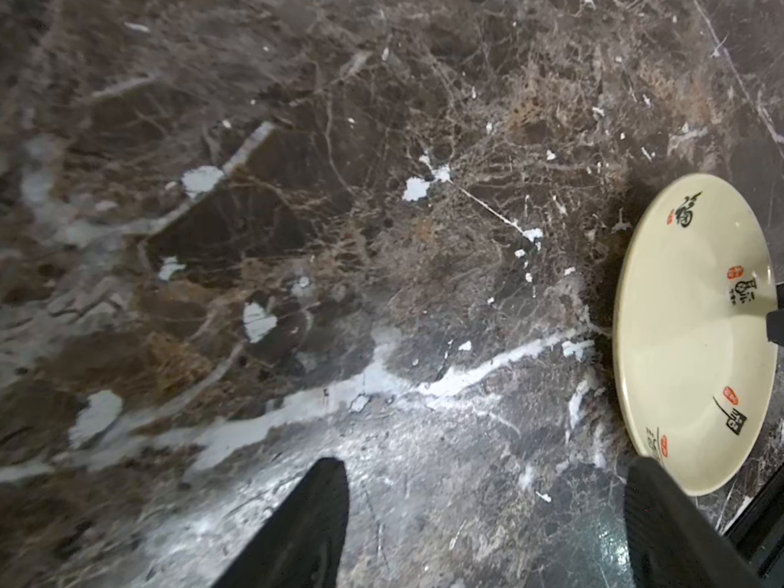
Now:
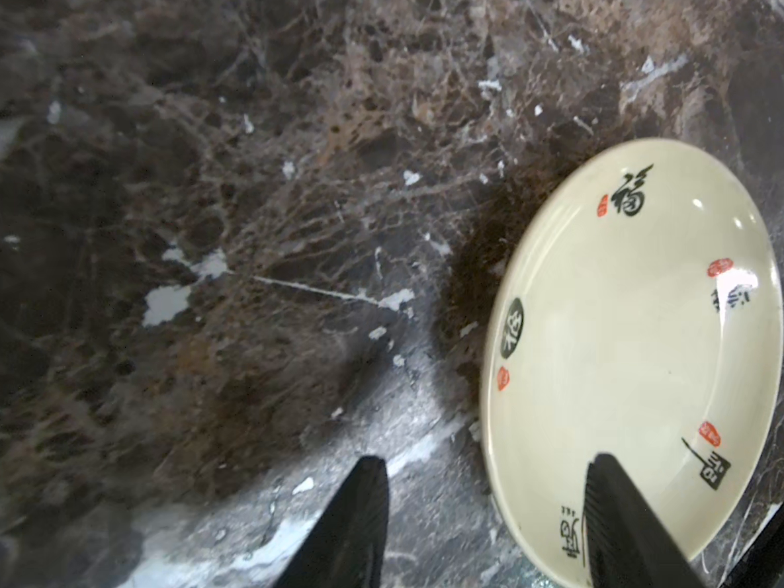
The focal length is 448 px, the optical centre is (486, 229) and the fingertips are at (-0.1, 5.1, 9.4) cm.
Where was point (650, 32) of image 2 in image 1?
[687, 107]
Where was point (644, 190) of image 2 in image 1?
[693, 210]
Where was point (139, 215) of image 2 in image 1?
[412, 129]
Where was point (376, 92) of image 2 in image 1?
[539, 95]
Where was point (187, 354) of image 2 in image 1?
[420, 226]
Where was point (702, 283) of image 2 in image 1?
[724, 282]
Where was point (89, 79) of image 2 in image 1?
[404, 40]
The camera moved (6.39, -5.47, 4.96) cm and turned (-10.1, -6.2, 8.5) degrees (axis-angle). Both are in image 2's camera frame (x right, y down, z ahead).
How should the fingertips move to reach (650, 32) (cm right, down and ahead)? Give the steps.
In image 1: (687, 107)
Lens distortion: small
With the camera's turn undone = (687, 107) rotated by (10.1, 6.2, -8.5) degrees = (737, -30)
Shift in x = 737 - 650 = 87 px
Pixels from centre = 737 - 486 = 251 px
Depth = (focal length × move right - pixels from centre × move ahead) / shift = (448 × 6.39 - 251 × 4.96) / 87 = (2862.72 - 1244.96) / 87 = 1617.76 / 87 = 18.6 cm
Right of the camera ≈ 6.8 cm
Down from the camera ≈ -7.7 cm
From the fingertips = (right, down, depth) - fingertips = (6.8, -7.7, 18.6) - (-0.1, 5.1, 9.4) = (6.9, -12.8, 9.2) cm
Is that point where the fingertips would close? no
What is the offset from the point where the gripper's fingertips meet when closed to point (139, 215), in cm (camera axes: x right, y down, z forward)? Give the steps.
In image 1: (412, 129)
Lens distortion: small
With the camera's turn undone = (412, 129) rotated by (10.1, 6.2, -8.5) degrees = (438, 53)
Shift in x = 438 - 139 = 299 px
Pixels from centre = 438 - 486 = -48 px
Depth = (focal length × move right - pixels from centre × move ahead) / shift = (448 × 6.39 - (-48) × 4.96) / 299 = (2862.72 - (-238.08)) / 299 = 3100.8 / 299 = 10.4 cm
Right of the camera = (x - centre x) × depth / focal length = (139 - 486) × 10.4 / 448 = -8.1 cm
Down from the camera = (y - centre y) × depth / focal length = (215 - 229) × 10.4 / 448 = -0.3 cm
From the fingertips = (right, down, depth) - fingertips = (-8.1, -0.3, 10.4) - (-0.1, 5.1, 9.4) = (-8.0, -5.4, 1.0) cm
Is that point where the fingertips would close? no
